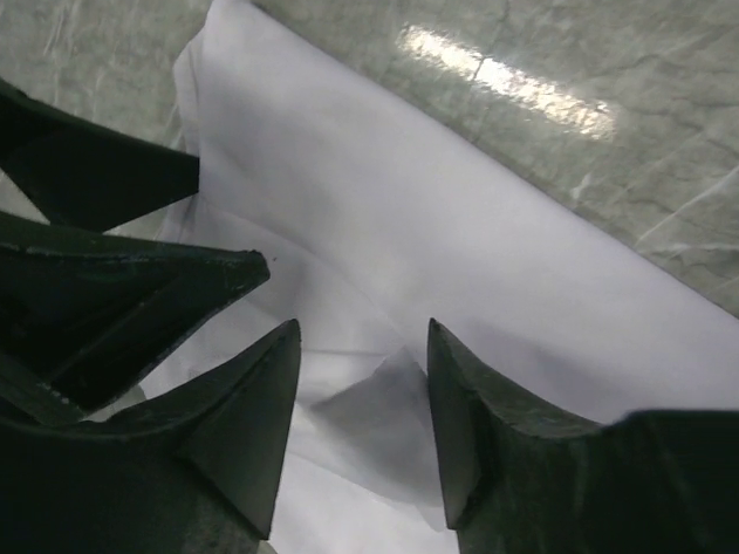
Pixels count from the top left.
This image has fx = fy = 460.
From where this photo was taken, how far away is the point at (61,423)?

5.7 in.

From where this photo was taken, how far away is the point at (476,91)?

6.4 in.

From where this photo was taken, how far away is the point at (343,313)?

8.0 in.

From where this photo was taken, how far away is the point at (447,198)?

6.9 in.

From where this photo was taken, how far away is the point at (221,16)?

8.7 in.

